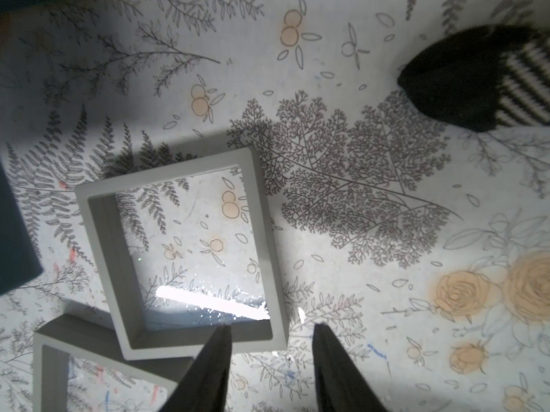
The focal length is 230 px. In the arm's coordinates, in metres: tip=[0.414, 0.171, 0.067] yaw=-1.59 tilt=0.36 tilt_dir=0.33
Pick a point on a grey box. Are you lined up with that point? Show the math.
Grey box: at (257, 335)
Going straight down, the gripper lands at: (282, 290)
Gap right in the image ≈ -0.013 m
Gap up in the image ≈ -0.026 m
Image right, in the arm's axes = (cos(yaw), sin(yaw)) = (cos(-1.59), sin(-1.59)) = (-0.019, -1.000)
Image up, in the arm's axes = (-sin(yaw), cos(yaw)) = (1.000, -0.019)
Move = gap right × image right + gap up × image up = -0.013 × (-0.019, -1.000) + (-0.026) × (1.000, -0.019) = (-0.026, 0.013) m
New position = tip + move = (0.414, 0.171) + (-0.026, 0.013) = (0.388, 0.184) m
Length of the move = √((-0.026)² + 0.013²) = 0.029 m
Lined up (within 0.02 m)? 0.029 ≥ 0.02, so no
